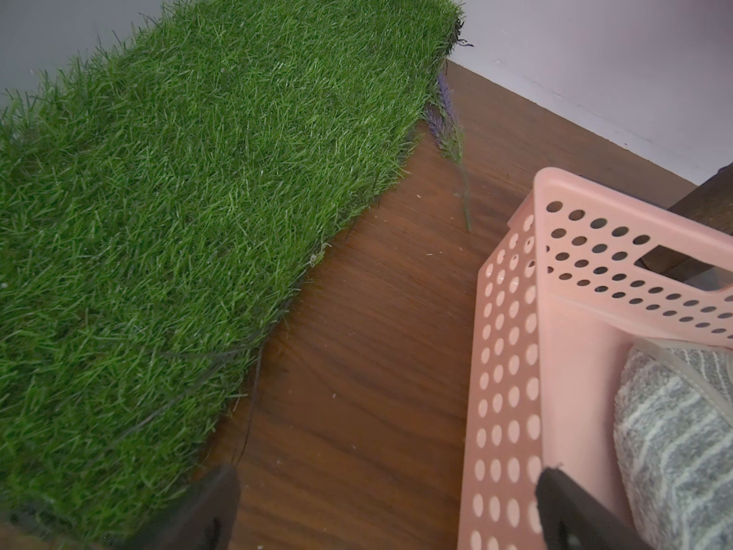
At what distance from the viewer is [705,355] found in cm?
22.3

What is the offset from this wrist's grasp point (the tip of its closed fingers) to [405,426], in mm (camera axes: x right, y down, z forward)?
(20, 36, 96)

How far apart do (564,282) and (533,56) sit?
27.7 cm

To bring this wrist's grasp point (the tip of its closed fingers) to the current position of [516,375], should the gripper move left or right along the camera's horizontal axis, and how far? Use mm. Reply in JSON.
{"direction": "right", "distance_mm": 75}

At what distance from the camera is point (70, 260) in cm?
16.5

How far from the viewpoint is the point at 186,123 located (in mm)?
225

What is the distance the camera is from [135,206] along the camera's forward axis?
0.188m

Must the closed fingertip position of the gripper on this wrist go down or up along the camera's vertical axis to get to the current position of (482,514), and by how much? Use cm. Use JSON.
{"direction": "down", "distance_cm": 6.3}

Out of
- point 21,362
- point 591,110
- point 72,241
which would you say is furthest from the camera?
point 591,110

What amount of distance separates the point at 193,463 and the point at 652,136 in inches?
21.70

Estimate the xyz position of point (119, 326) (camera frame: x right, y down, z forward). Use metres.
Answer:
(-0.123, 0.024, 0.160)

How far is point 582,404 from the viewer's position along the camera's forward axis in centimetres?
22.1

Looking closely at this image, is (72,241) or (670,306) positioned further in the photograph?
(670,306)

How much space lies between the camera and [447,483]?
17.9cm

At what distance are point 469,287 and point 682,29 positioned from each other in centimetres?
33.7

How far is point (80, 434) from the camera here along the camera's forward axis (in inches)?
5.55

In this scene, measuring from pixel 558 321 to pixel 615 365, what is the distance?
5.7cm

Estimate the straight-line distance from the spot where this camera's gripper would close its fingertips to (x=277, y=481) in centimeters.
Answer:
10.3

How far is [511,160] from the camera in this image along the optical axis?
34.1cm

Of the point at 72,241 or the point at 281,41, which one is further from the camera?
the point at 281,41

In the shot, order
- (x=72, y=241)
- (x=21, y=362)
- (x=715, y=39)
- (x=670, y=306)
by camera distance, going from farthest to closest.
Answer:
(x=715, y=39)
(x=670, y=306)
(x=72, y=241)
(x=21, y=362)

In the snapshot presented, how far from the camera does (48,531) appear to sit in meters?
0.132

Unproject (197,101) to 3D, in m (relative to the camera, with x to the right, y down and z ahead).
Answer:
(-0.123, -0.118, 0.235)

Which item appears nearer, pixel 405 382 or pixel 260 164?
pixel 405 382

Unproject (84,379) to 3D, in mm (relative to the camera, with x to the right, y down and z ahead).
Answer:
(-130, 45, 148)

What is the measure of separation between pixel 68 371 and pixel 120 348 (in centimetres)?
2.1
